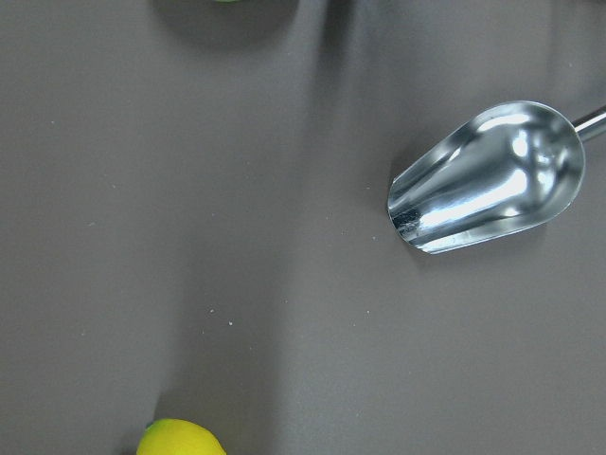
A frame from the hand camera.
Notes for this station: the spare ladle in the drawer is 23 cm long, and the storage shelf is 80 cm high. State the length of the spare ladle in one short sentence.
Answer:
The spare ladle is 23 cm long.
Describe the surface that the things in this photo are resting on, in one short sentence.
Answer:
They are on a plain, smooth grey surface with a few small specks.
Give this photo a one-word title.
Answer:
Scoop
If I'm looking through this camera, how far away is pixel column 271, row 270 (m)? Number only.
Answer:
0.376
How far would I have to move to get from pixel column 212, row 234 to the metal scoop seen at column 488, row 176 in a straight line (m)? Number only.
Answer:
0.232
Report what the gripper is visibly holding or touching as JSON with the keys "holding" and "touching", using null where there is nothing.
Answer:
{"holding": null, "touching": null}
